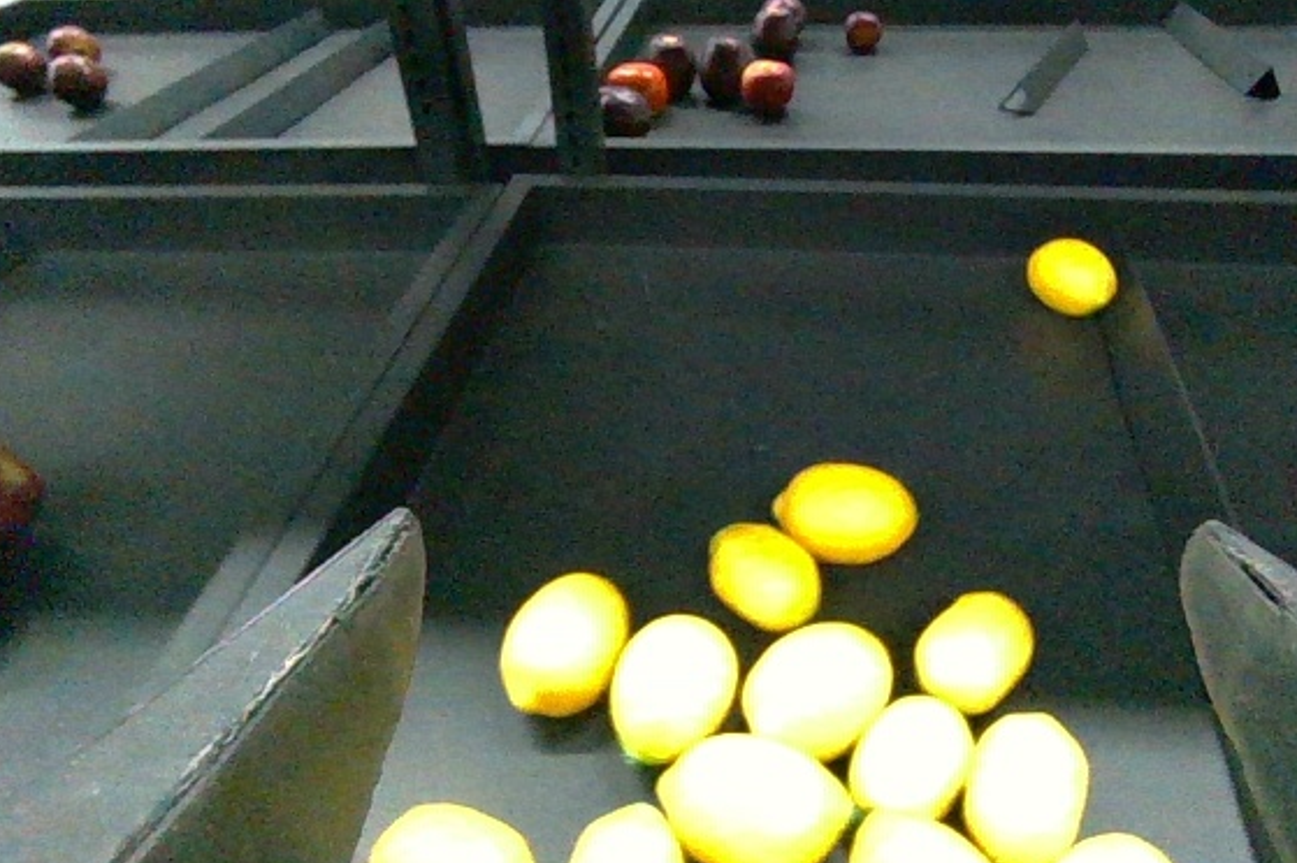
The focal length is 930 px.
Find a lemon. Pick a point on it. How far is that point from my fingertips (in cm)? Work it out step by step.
Where the fingertips would meet: at (799, 550), depth ≈ 10.0 cm
Lemon: at (1073, 272), depth ≈ 83.5 cm
Ahead = object depth − fingertip depth = 83.5 − 10.0 = 73.5 cm
Right of the fingertips ≈ 30.5 cm
Down from the fingertips ≈ -8.6 cm
Distance = √(ahead² + right² + down²) = √(73.5² + 30.5² + (-8.6)²) = 80.0 cm
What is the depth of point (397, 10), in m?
0.88
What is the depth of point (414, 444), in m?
0.69
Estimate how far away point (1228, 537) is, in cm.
9.4
